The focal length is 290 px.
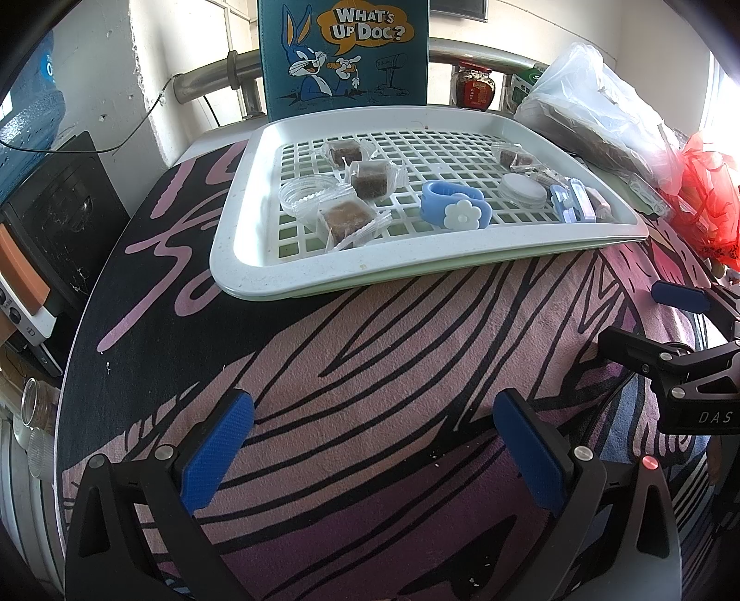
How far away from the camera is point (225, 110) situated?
1.716 ft

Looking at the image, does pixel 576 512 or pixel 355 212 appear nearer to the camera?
pixel 576 512

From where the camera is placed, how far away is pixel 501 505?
8.4 centimetres

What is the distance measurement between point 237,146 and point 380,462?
0.365 metres

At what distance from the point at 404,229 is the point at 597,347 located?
0.135 metres

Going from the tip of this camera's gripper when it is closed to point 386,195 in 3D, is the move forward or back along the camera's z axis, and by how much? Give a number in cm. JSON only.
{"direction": "forward", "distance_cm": 4.3}

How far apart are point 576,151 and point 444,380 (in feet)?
1.461

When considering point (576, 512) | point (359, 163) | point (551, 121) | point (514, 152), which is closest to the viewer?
point (576, 512)

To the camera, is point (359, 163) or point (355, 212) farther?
point (359, 163)

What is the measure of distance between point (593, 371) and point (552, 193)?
0.433ft

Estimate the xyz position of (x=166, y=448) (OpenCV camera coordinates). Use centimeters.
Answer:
(-6.1, 4.1, 6.0)

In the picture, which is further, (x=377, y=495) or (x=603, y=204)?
(x=603, y=204)

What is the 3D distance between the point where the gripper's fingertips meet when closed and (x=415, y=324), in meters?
0.036

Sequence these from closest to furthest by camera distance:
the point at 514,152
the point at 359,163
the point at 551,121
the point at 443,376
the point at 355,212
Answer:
the point at 443,376
the point at 355,212
the point at 359,163
the point at 514,152
the point at 551,121

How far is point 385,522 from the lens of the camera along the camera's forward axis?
0.084 m

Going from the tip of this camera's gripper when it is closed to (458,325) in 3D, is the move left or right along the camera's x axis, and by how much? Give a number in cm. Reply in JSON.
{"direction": "right", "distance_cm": 4.3}

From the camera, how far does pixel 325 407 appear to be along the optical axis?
0.368 ft

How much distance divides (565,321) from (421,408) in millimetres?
100

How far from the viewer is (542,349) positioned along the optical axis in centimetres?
12.6

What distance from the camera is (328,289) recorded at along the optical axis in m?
0.110

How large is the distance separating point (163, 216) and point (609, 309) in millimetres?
372

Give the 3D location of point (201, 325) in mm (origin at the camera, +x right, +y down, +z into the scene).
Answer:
(-93, 8, 135)

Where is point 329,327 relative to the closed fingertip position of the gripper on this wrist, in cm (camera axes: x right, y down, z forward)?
(-2.0, -2.7, 0.5)

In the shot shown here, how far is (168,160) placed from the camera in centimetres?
31.5

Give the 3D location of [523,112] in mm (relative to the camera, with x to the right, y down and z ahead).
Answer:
(254, -333, 340)

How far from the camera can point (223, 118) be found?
52.3 centimetres

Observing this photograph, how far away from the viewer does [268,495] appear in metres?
0.089
